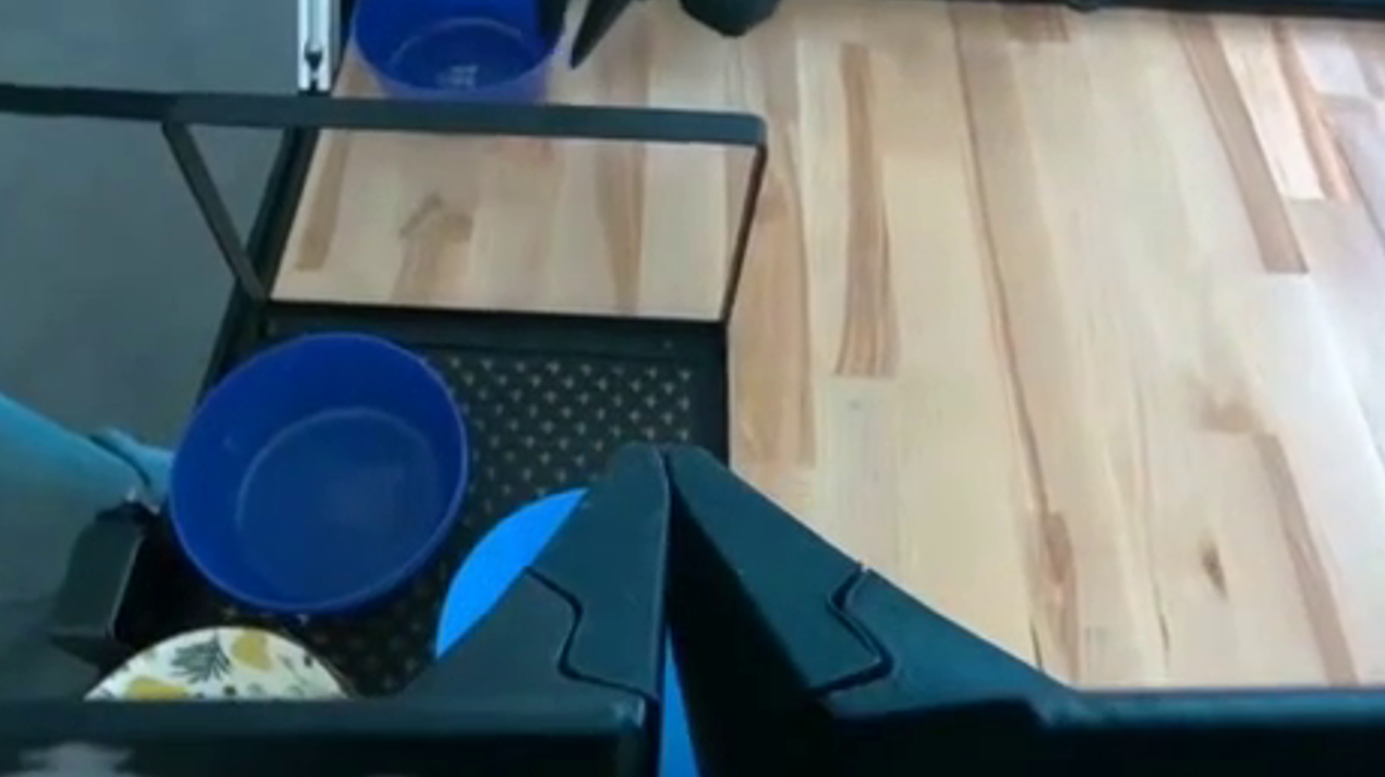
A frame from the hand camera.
**Edge to edge, how wide is the bright blue round mini bowl at pixel (323, 453)?**
11.8 centimetres

**Can you tell how far the bright blue round mini bowl at pixel (323, 453) is from the camera?**
44.1 centimetres

